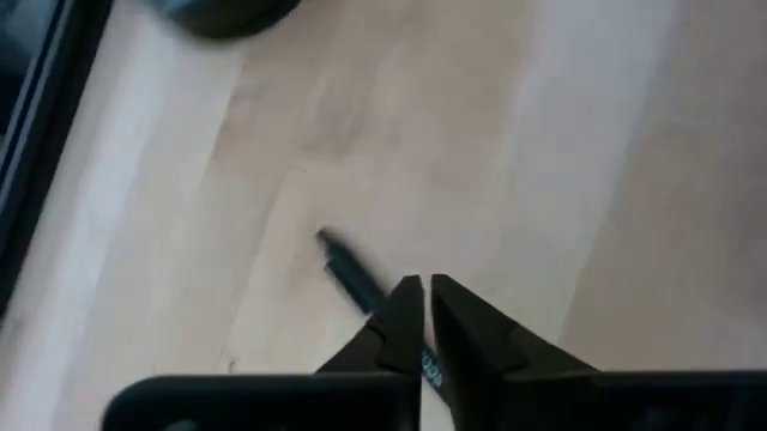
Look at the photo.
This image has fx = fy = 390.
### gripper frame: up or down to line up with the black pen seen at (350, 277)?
Down.

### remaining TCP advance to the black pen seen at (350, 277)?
Roughly 60 millimetres.

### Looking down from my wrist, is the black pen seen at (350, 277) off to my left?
Yes.

